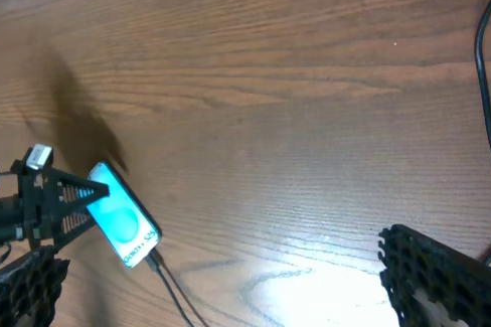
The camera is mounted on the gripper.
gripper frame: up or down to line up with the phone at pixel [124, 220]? Shift down.
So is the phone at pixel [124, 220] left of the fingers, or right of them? It's left for the phone at pixel [124, 220].
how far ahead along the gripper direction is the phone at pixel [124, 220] 0.298 m ahead.
